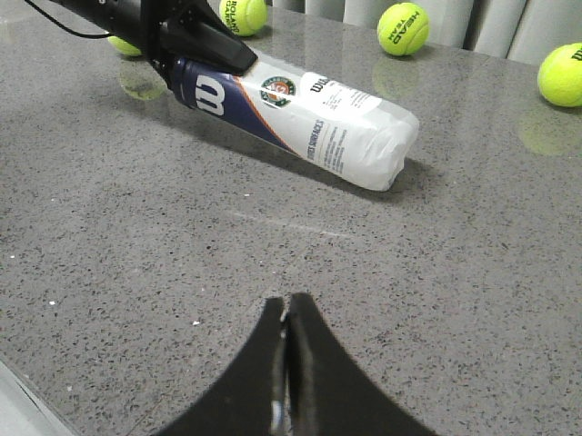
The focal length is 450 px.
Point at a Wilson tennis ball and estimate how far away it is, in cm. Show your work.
Location: (403, 26)
Opposite edges: (376, 29), (428, 29)
Apparent span = 428 − 376 = 52 px
Real span ≈ 6.5 cm
Distance from the camera = focal length × real span ÷ apparent span = 450 × 6.5 ÷ 52 = 56.2 cm
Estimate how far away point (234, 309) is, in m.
0.30
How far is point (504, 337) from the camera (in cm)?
28.4
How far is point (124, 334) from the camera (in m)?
0.29
